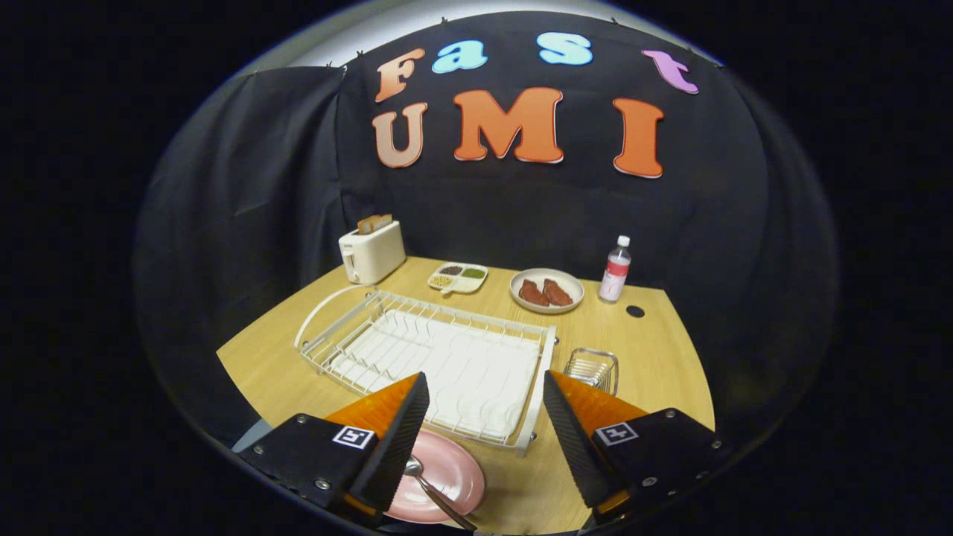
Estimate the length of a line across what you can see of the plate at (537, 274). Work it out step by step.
Actual size ≈ 19.6 cm
Edges: (511, 291), (584, 291)
Size in the image = 584 − 511 = 73 px
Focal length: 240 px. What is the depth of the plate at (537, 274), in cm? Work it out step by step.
Depth = focal length × actual size / size in the image = 240 × 19.6 / 73 = 64.4 cm
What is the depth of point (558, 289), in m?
0.618
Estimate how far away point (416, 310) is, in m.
0.553
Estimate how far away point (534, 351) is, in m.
0.414
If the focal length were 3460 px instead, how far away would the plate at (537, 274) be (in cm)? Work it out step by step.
Depth = focal length × actual size / size in the image = 3460 × 19.6 / 73 = 929.0 cm
